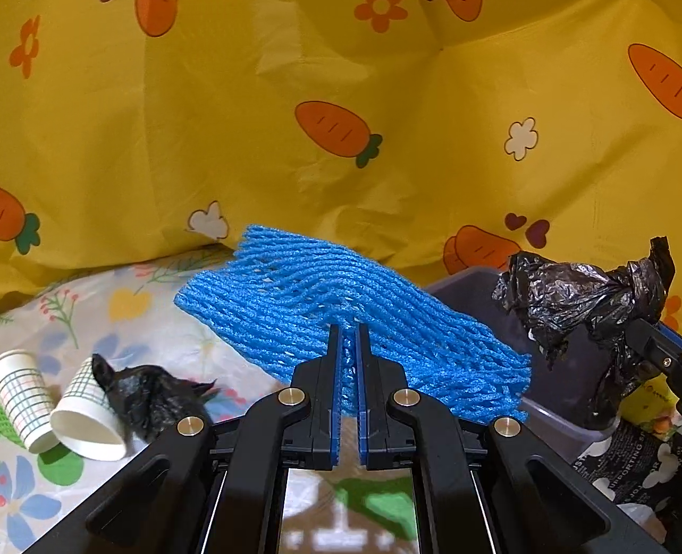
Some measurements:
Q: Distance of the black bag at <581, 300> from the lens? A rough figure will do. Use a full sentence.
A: Seen from the camera, the black bag at <581, 300> lies at a depth of 0.15 meters.
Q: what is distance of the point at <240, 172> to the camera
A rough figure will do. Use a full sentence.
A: Seen from the camera, the point at <240, 172> lies at a depth of 0.41 meters.
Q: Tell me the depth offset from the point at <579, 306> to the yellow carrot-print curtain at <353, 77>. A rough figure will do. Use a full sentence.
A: Along the viewing axis, the yellow carrot-print curtain at <353, 77> lies beyond the point at <579, 306> by 0.28 meters.
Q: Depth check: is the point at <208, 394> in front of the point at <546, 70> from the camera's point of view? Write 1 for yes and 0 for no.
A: 1
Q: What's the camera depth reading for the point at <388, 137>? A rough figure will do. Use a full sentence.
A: The z-distance from the camera to the point at <388, 137> is 0.52 meters.
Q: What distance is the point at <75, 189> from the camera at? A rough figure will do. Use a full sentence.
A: In this image, the depth of the point at <75, 189> is roughly 0.28 meters.
